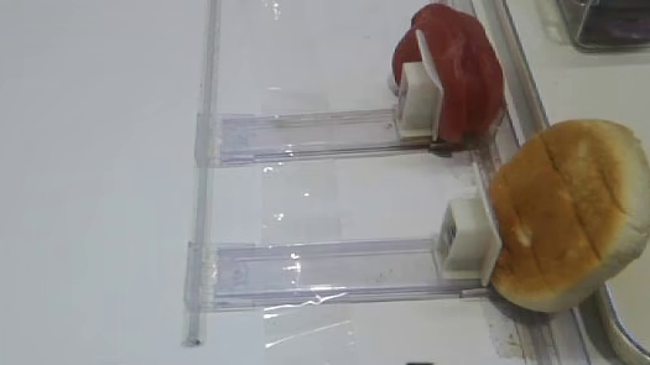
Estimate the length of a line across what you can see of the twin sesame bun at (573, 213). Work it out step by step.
Actual size ≈ 7.8 cm
Edge pixels: (572, 120), (574, 304)
Size in the image = √((574 − 572)² + (304 − 120)²) = 184 px
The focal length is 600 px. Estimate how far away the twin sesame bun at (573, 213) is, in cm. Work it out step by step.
Depth = focal length × actual size / size in the image = 600 × 7.8 / 184 = 25.4 cm
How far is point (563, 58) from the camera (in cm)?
35.9
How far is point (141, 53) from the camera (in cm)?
40.4
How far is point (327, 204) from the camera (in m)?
0.337
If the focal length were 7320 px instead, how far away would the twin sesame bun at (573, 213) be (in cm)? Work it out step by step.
Depth = focal length × actual size / size in the image = 7320 × 7.8 / 184 = 310.3 cm
